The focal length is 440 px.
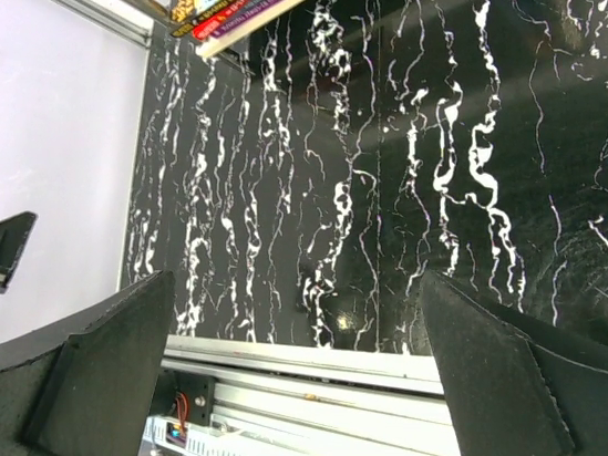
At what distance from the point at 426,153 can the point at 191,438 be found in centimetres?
52.3

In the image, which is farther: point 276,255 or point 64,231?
point 64,231

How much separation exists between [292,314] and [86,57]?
77.1 centimetres

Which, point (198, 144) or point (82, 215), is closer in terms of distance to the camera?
point (198, 144)

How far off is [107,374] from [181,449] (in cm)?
64.3

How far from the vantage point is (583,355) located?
0.076 m

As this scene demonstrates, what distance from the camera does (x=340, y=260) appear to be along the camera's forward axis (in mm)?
525

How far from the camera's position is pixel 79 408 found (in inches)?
3.40

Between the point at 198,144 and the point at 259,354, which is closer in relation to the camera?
the point at 259,354

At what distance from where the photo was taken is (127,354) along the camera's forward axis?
0.110 meters

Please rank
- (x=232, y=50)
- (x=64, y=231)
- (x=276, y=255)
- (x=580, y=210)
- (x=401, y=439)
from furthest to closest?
(x=64, y=231)
(x=232, y=50)
(x=276, y=255)
(x=401, y=439)
(x=580, y=210)

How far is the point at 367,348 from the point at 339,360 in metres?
0.041

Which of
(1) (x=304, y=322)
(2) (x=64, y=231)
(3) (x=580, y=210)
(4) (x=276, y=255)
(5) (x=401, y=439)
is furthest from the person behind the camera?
(2) (x=64, y=231)

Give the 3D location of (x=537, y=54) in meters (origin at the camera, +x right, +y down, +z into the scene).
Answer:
(0.226, -0.168, 0.416)

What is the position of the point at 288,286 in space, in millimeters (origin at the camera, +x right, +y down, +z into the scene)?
(-21, 76, 572)

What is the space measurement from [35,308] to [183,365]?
1.163 ft

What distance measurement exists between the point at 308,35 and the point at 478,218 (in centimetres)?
38.1

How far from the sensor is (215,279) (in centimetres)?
67.2

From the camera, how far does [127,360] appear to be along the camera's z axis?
0.362 ft

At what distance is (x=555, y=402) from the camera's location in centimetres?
7.3

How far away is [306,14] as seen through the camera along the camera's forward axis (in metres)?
0.646

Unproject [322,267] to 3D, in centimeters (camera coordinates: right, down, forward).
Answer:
(2.3, 4.9, 54.1)

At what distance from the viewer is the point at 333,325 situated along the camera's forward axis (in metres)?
0.514
